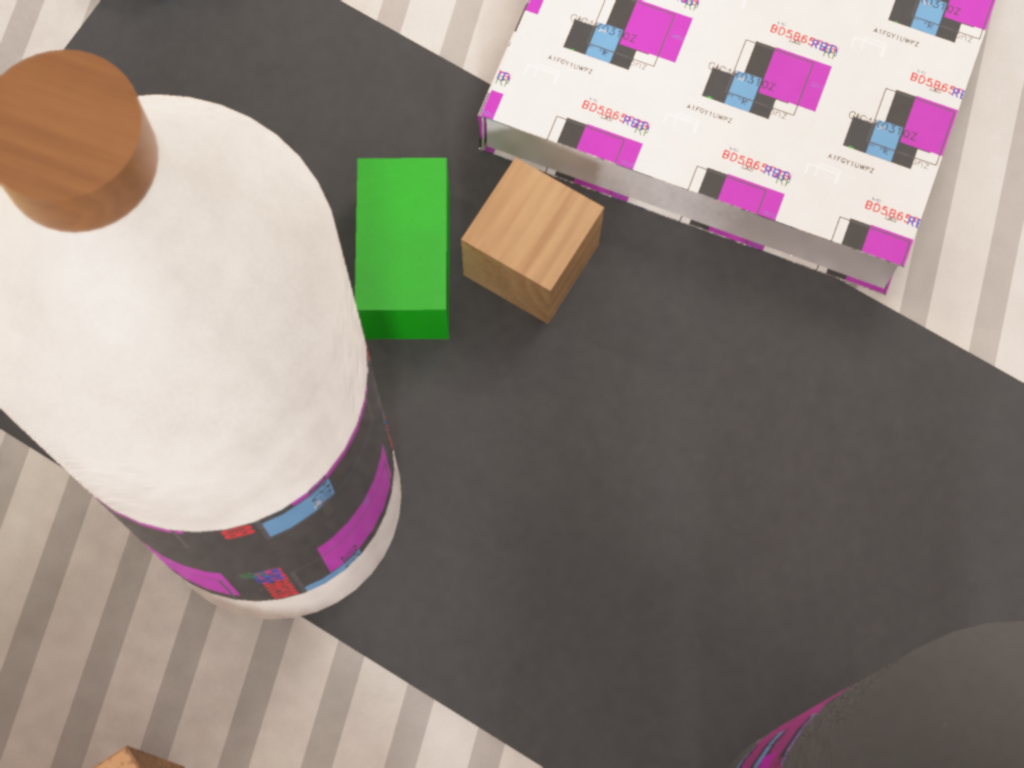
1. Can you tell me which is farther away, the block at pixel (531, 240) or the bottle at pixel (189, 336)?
block
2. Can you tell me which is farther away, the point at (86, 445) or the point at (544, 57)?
point at (544, 57)
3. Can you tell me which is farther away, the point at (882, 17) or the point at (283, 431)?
point at (882, 17)
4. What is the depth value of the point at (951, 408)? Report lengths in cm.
61.9
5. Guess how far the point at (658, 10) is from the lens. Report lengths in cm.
62.9
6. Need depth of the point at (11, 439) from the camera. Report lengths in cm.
61.5
